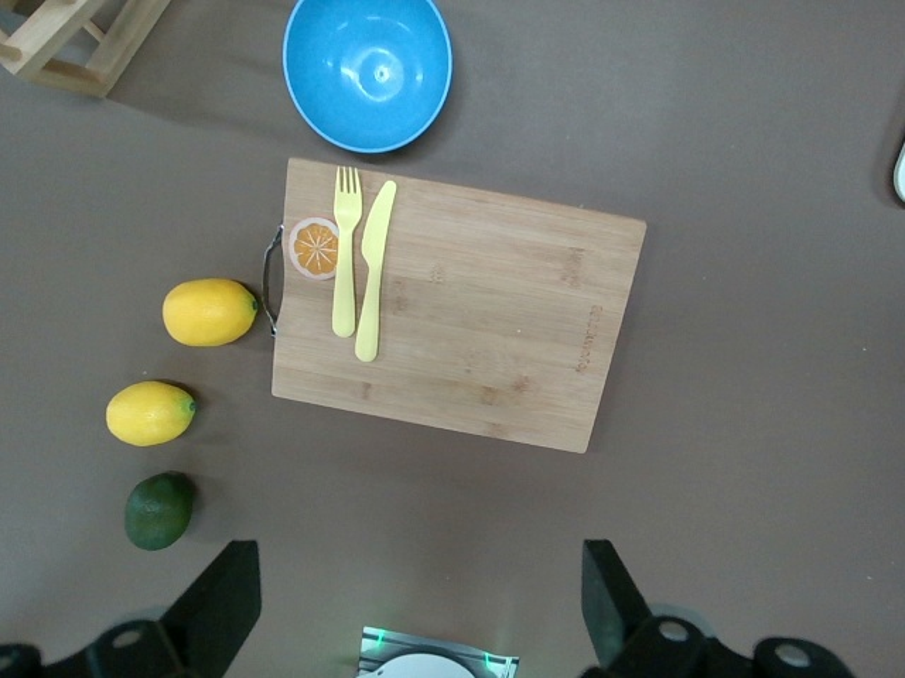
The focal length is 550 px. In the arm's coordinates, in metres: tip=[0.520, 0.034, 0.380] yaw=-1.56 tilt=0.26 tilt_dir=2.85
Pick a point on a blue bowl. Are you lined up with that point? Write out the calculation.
Blue bowl: at (368, 71)
Where the gripper would land: (475, 281)
Offset right in the picture: about -0.089 m
Offset up in the picture: about 0.183 m
Picture right, in the arm's axes = (cos(yaw), sin(yaw)) = (cos(-1.56), sin(-1.56)) = (0.011, -1.000)
Picture up, in the arm's axes = (-sin(yaw), cos(yaw)) = (1.000, 0.011)
Move = offset right * picture right + offset up * picture up = -0.089 * (0.011, -1.000) + 0.183 * (1.000, 0.011) = (0.182, 0.091) m
Target = tip + move = (0.520, 0.034) + (0.182, 0.091) = (0.702, 0.125) m
Length of the move = sqrt(0.182^2 + 0.091^2) = 0.203 m
Lined up (within 0.02 m)? 0.203 >= 0.02, so no
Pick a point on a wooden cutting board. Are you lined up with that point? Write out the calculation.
Wooden cutting board: at (467, 325)
Where the gripper would land: (475, 281)
Offset right in the picture: about -0.007 m
Offset up in the picture: about -0.044 m
Picture right, in the arm's axes = (cos(yaw), sin(yaw)) = (cos(-1.56), sin(-1.56)) = (0.011, -1.000)
Picture up, in the arm's axes = (-sin(yaw), cos(yaw)) = (1.000, 0.011)
Move = offset right * picture right + offset up * picture up = -0.007 * (0.011, -1.000) + (-0.044) * (1.000, 0.011) = (-0.044, 0.007) m
Target = tip + move = (0.520, 0.034) + (-0.044, 0.007) = (0.476, 0.041) m
Length of the move = sqrt((-0.044)^2 + 0.007^2) = 0.045 m
Lined up (within 0.02 m)? 0.045 >= 0.02, so no
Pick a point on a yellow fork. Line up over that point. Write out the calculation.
Yellow fork: at (344, 254)
Where the gripper would land: (475, 281)
Offset right in the picture: about -0.121 m
Offset up in the picture: about 0.027 m
Picture right, in the arm's axes = (cos(yaw), sin(yaw)) = (cos(-1.56), sin(-1.56)) = (0.011, -1.000)
Picture up, in the arm's axes = (-sin(yaw), cos(yaw)) = (1.000, 0.011)
Move = offset right * picture right + offset up * picture up = -0.121 * (0.011, -1.000) + 0.027 * (1.000, 0.011) = (0.026, 0.121) m
Target = tip + move = (0.520, 0.034) + (0.026, 0.121) = (0.546, 0.155) m
Length of the move = sqrt(0.026^2 + 0.121^2) = 0.124 m
Lined up to begin with (within 0.02 m)? 0.124 >= 0.02, so no
